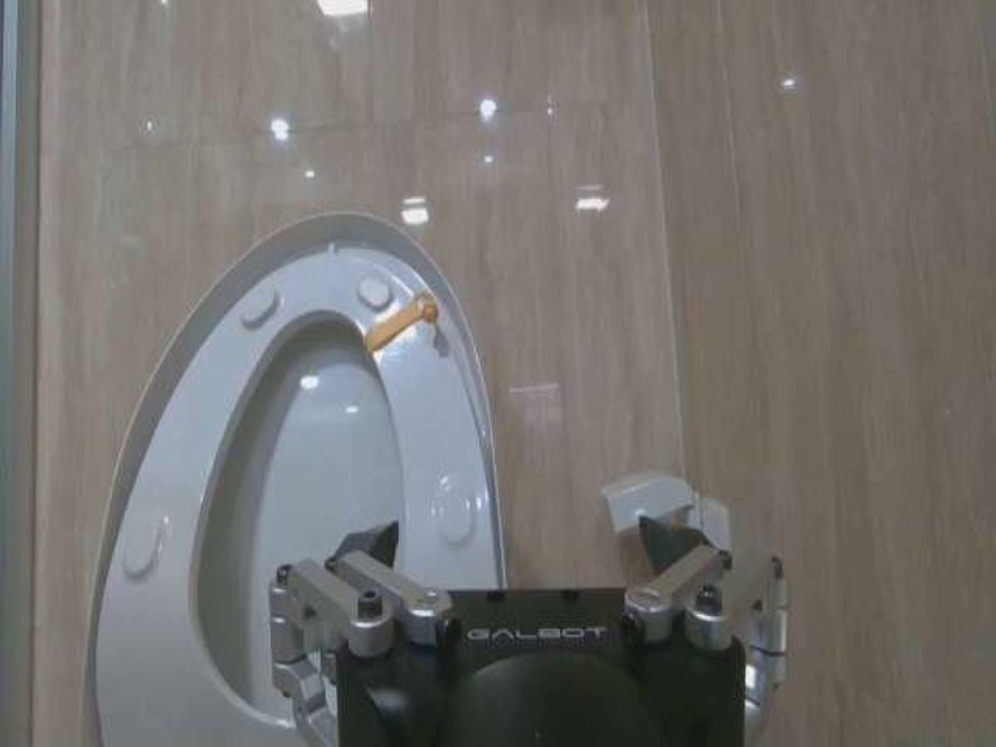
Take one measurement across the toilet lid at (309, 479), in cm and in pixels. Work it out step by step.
Physical size ≈ 37.6 cm
Edges: (115, 481), (492, 478)
Size in pixels = sqrt((492 - 115)^2 + (481 - 478)^2) = 377 px
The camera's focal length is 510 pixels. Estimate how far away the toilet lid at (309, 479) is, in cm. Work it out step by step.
Depth = focal length * physical size / size in pixels = 510 * 37.6 / 377 = 50.9 cm
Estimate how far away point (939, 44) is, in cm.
31.4
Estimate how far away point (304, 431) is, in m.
0.555
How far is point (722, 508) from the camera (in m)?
0.661
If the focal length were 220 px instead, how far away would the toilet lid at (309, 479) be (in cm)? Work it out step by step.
Depth = focal length * physical size / size in pixels = 220 * 37.6 / 377 = 21.9 cm
